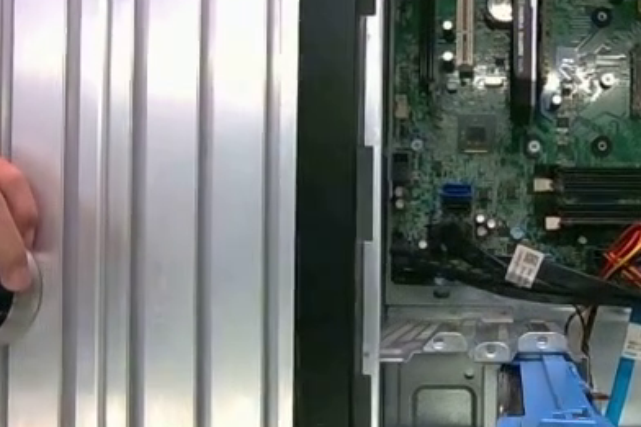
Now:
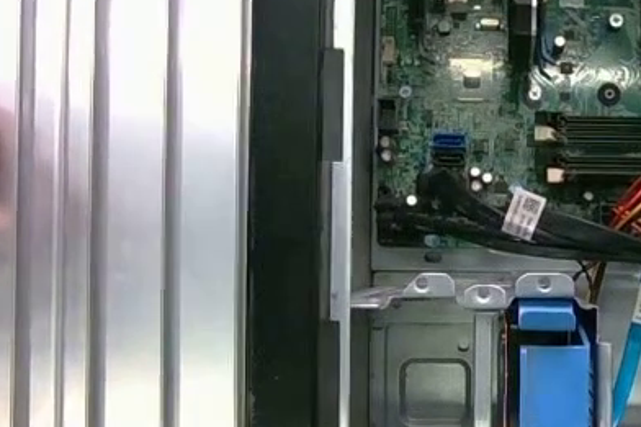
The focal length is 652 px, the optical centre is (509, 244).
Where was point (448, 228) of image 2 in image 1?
[457, 275]
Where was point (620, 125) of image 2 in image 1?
[611, 175]
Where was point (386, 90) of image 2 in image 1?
[399, 144]
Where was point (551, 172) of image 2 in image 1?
[549, 220]
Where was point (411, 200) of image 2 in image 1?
[422, 244]
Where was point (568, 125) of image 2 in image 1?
[564, 175]
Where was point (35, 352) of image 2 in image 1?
[80, 379]
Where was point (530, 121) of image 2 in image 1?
[530, 171]
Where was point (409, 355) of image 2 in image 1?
[420, 383]
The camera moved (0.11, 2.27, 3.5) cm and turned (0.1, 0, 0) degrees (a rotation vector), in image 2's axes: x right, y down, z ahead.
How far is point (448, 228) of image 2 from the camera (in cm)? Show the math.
Same point in image 1: (457, 275)
Lens distortion: small
With the camera's turn undone = (457, 275) rotated by (-0.1, 0, 0) degrees = (457, 276)
Parallax in y = 276 - 228 = 48 px
Pixels from centre = 276 - 244 = 32 px
Depth = (focal length * move down - pixels from centre * move ahead) / parallax = (652 * 2.27 - 32 * 3.5) / 48 = (1480.04 - 112) / 48 = 1368.04 / 48 = 28.5 cm
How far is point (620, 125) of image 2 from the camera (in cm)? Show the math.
Same point in image 1: (611, 175)
Lens distortion: small
With the camera's turn undone = (611, 175) rotated by (-0.1, 0, 0) degrees = (611, 176)
Parallax in y = 176 - 125 = 51 px
Pixels from centre = 176 - 244 = -68 px
Depth = (focal length * move down - pixels from centre * move ahead) / parallax = (652 * 2.27 - (-68) * 3.5) / 51 = (1480.04 - (-238)) / 51 = 1718.04 / 51 = 33.7 cm
